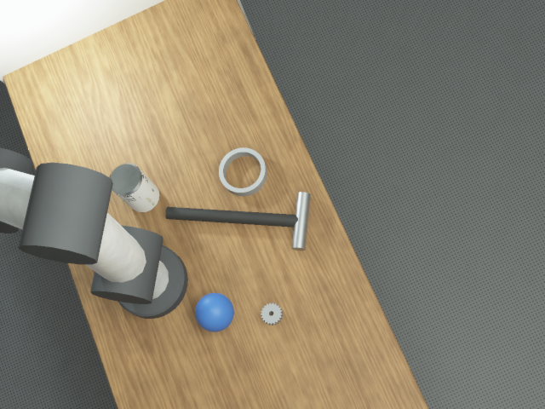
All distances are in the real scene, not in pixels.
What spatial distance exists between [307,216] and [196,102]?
350 mm

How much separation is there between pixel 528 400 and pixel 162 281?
107.3 cm

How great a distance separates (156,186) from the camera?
1765 millimetres

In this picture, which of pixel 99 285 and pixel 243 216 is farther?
pixel 243 216

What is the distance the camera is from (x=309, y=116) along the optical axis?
2516 mm

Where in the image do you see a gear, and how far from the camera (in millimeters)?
[269, 311], 1644 millimeters

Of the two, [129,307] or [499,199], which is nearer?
[129,307]

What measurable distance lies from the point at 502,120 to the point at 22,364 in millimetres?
1498

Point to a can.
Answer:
[134, 187]

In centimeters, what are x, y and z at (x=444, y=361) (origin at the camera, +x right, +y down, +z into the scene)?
(44.5, 40.6, 225.8)

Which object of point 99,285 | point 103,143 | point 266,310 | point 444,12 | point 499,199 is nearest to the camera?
point 99,285

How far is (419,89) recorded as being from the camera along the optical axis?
2484 mm

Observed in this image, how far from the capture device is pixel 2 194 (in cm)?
132.0

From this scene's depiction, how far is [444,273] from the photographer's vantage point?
91.48 inches

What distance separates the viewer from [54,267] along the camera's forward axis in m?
2.51

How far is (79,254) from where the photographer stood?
47.11 inches

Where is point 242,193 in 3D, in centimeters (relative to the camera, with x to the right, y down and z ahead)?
(-5.9, -2.1, 172.0)

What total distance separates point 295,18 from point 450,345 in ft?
3.48

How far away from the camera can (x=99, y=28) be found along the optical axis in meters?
1.89
